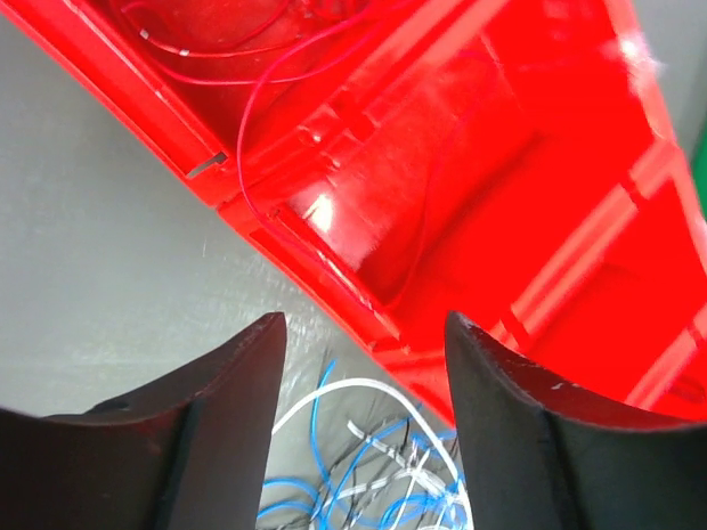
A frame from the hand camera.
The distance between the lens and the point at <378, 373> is twenty-eight centimetres.
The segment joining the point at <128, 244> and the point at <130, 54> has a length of nine centimetres.
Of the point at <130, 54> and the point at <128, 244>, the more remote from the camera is the point at <128, 244>.
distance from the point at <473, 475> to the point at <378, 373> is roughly seventeen centimetres
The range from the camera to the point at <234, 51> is twenty centimetres.
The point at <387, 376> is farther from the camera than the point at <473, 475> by eighteen centimetres.
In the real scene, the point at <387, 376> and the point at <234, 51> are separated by twenty centimetres, point to point.
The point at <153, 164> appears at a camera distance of twenty centimetres.
